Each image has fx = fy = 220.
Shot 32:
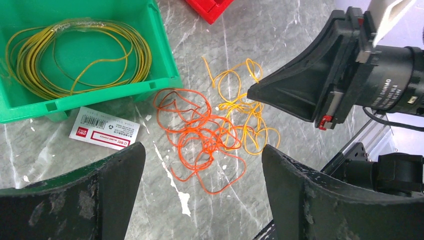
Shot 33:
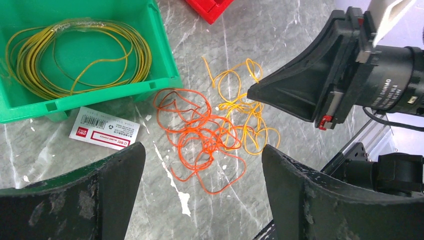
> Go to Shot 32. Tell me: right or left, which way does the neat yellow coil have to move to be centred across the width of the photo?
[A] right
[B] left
A
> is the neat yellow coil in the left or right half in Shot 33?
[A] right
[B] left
B
